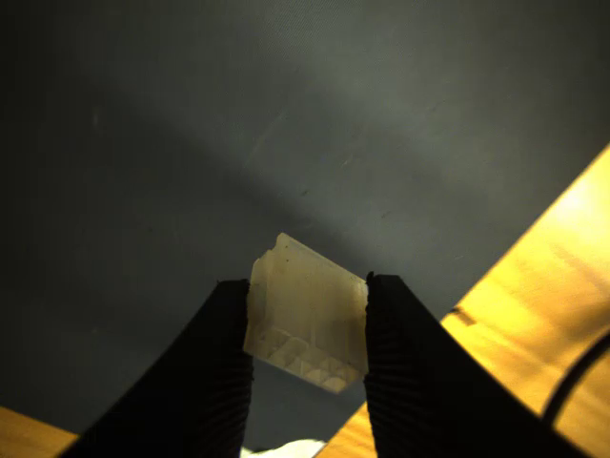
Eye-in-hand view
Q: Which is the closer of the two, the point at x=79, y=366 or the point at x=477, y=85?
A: point at x=477, y=85
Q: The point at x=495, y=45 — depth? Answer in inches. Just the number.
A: 7.9
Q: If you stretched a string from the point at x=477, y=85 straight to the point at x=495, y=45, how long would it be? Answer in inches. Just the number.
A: 0.6
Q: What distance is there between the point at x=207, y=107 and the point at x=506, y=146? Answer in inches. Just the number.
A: 4.4
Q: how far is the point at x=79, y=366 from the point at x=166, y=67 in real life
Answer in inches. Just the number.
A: 5.5
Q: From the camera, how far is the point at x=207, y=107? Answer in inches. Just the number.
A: 8.1
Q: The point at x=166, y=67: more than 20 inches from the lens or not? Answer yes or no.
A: No
